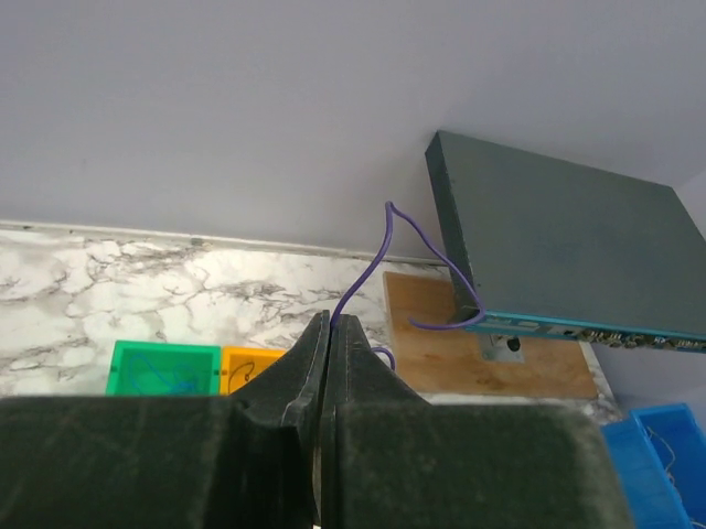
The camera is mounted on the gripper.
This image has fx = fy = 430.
Pixel (478, 158) is farther from the camera than pixel (146, 471) by 55.7 centimetres.
Looking at pixel (671, 140) and pixel (669, 84), the camera sits closer to pixel (669, 84).
From the look of it, pixel (72, 233) is 62.9 centimetres from the camera.
Pixel (436, 101) has a depth from the camera of 55.9 centimetres.
